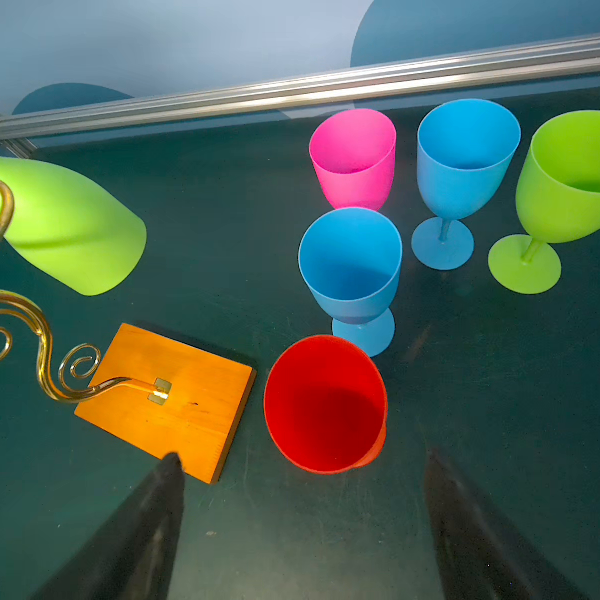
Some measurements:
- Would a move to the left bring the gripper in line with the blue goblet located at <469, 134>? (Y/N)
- N
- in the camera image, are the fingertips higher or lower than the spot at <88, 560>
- The fingertips are higher in the camera image.
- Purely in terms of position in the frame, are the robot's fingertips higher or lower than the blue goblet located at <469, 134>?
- In the frame, the robot's fingertips appear lower than the blue goblet located at <469, 134>.
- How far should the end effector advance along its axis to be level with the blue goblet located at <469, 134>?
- The fingertips would draw even with the blue goblet located at <469, 134> after a forward move of 295 mm.
